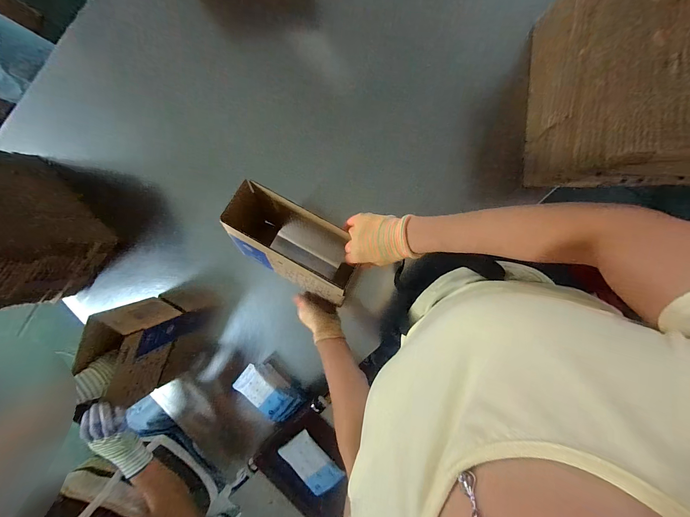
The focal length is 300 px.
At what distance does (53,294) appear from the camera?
752 mm

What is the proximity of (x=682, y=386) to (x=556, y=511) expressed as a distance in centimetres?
8.0

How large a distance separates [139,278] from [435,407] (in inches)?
32.79

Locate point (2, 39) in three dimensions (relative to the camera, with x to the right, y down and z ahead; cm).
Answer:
(-145.1, -92.7, 125.7)

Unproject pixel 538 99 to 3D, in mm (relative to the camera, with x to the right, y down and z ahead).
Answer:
(366, -301, 562)

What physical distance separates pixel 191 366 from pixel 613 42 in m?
1.164

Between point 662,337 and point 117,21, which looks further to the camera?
point 117,21

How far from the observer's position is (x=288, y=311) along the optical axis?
72.6 centimetres

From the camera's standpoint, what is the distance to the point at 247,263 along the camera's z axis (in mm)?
724

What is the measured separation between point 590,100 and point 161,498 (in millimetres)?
1107

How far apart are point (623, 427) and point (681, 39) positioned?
37.8 centimetres

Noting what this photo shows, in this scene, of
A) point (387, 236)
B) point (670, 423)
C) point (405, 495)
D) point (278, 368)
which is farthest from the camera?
point (278, 368)

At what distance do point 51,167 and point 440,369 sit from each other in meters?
1.152

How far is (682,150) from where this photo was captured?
0.316 metres

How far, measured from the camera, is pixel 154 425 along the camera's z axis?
0.836 meters

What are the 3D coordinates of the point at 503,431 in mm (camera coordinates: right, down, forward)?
(89, 98, 167)

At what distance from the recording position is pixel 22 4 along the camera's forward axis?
1.705m

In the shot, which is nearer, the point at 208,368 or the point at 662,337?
the point at 662,337

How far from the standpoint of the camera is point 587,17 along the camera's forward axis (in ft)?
1.438

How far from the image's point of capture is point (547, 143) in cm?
52.5

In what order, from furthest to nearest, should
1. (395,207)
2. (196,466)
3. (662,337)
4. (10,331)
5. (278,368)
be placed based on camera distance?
(10,331) → (395,207) → (196,466) → (278,368) → (662,337)

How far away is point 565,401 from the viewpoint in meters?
0.157

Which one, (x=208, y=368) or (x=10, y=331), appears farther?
(x=10, y=331)
